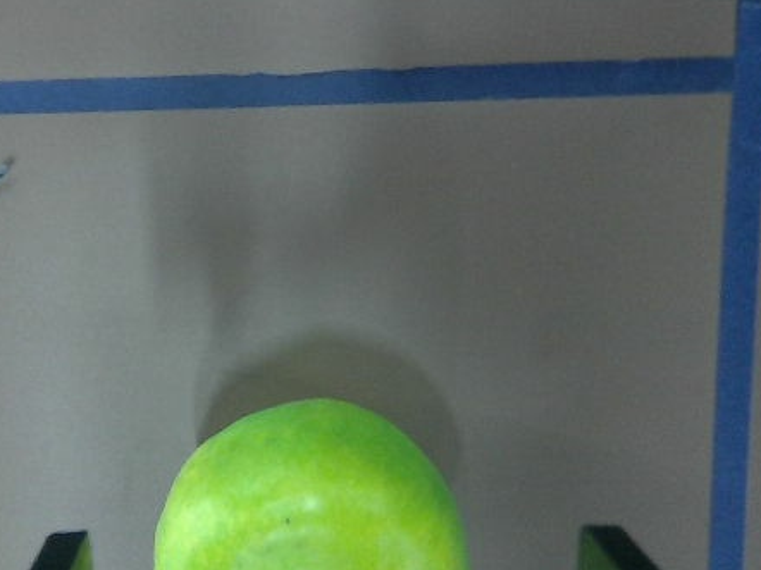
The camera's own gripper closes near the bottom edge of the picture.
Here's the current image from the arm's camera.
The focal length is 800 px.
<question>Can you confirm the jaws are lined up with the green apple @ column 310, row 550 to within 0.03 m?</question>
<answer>Yep.</answer>
